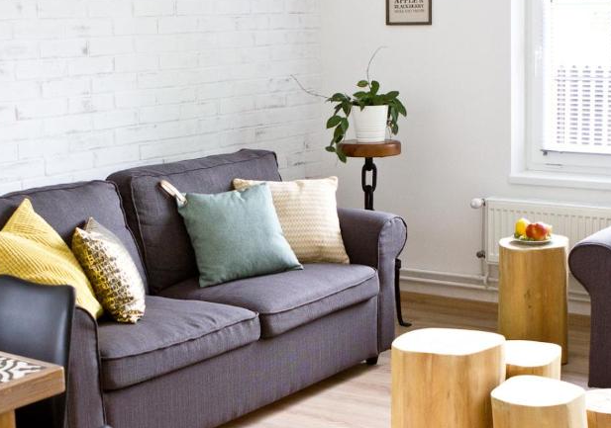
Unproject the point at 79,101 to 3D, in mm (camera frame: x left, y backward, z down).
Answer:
(944, -4754, -472)

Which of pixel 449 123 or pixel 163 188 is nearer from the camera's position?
pixel 163 188

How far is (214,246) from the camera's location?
4547 millimetres

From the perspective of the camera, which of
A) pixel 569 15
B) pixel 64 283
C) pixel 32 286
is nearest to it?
pixel 32 286

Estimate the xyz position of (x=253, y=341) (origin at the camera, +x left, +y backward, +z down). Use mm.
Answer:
(193, -4185, 470)

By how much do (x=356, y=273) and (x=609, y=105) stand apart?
1630mm

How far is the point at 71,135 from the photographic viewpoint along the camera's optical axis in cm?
473

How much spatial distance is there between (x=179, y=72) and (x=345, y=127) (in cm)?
83

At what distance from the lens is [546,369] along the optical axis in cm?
355

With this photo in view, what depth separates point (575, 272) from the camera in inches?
170

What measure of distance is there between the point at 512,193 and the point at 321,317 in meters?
1.55

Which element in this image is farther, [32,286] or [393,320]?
[393,320]

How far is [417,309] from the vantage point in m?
5.78

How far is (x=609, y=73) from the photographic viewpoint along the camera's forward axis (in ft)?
17.7

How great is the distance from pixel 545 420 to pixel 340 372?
1776 millimetres

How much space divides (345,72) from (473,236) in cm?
114

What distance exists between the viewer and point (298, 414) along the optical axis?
4.33m

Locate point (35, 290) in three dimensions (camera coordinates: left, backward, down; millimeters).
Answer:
(654, -2760, 184)

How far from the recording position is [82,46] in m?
4.74

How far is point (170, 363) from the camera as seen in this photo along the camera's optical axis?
3814 mm

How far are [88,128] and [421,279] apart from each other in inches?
80.6

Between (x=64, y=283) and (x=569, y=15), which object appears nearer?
(x=64, y=283)

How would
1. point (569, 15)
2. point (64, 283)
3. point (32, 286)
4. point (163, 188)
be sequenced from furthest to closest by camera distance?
point (569, 15) → point (163, 188) → point (64, 283) → point (32, 286)
